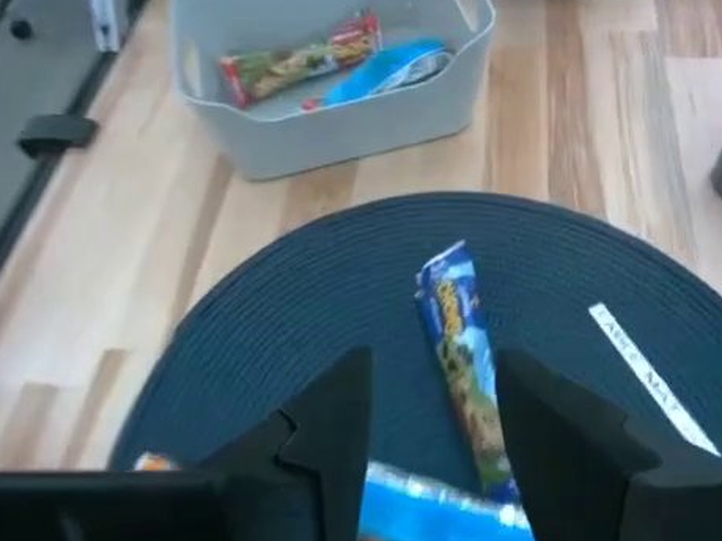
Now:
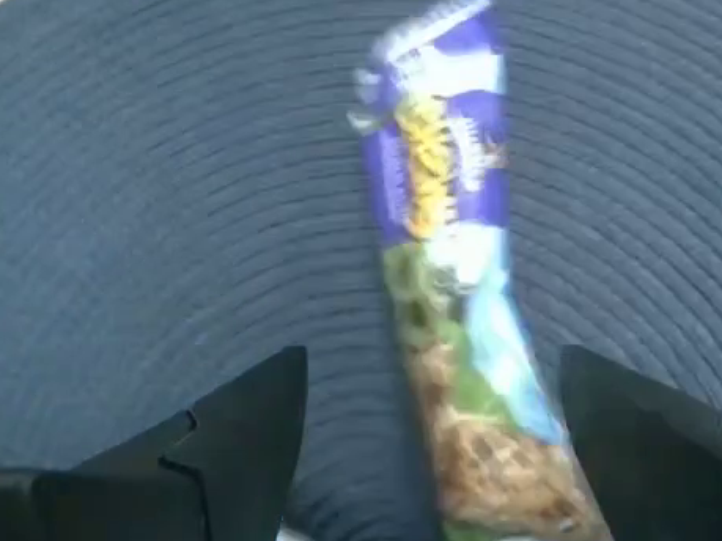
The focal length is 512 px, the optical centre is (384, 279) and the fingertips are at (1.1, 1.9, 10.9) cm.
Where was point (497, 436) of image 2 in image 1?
[491, 415]
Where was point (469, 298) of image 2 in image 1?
[474, 356]
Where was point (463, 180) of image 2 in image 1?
[464, 310]
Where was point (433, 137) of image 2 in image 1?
[450, 294]
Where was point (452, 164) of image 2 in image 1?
[459, 304]
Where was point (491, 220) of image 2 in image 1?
[478, 325]
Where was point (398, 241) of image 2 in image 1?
[440, 339]
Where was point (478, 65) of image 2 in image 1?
[465, 265]
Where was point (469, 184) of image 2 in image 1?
[467, 312]
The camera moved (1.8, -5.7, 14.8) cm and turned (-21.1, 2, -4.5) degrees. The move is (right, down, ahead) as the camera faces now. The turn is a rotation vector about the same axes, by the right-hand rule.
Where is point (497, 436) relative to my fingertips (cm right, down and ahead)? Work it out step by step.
Match in image 1: (491, 415)
Lens distortion: small
With the camera's turn undone = (491, 415) rotated by (21.1, -2, 4.5) degrees = (466, 230)
Shift in y = 230 − 436 = -206 px
Pixels from centre = 230 − 279 = -49 px
Depth = (focal length × move down − pixels from centre × move ahead) / shift = (512 × (-5.7) − (-49) × 14.8) / (-206) = (-2918.4 − (-725.2)) / (-206) = -2193.2 / (-206) = 10.6 cm
Right of the camera = (x − centre x) × depth / focal length = (497 − 384) × 10.6 / 512 = 2.3 cm
Down from the camera = (y − centre y) × depth / focal length = (436 − 279) × 10.6 / 512 = 3.3 cm
From the fingertips = (right, down, depth) − fingertips = (2.3, 3.3, 10.6) − (1.1, 1.9, 10.9) = (1.2, 1.4, -0.3) cm
Is that point where the fingertips would close? maybe
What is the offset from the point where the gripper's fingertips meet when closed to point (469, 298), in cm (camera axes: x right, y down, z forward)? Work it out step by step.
Match in image 1: (474, 356)
Lens distortion: small
With the camera's turn undone = (474, 356) rotated by (21.1, -2, 4.5) degrees = (458, 172)
Shift in y = 172 − 298 = -126 px
Pixels from centre = 172 − 279 = -107 px
Depth = (focal length × move down − pixels from centre × move ahead) / shift = (512 × (-5.7) − (-107) × 14.8) / (-126) = (-2918.4 − (-1583.6)) / (-126) = -1334.8 / (-126) = 10.6 cm
Right of the camera = (x − centre x) × depth / focal length = (469 − 384) × 10.6 / 512 = 1.8 cm
Down from the camera = (y − centre y) × depth / focal length = (298 − 279) × 10.6 / 512 = 0.4 cm
From the fingertips = (right, down, depth) − fingertips = (1.8, 0.4, 10.6) − (1.1, 1.9, 10.9) = (0.7, -1.5, -0.3) cm
Is that point where the fingertips would close? maybe
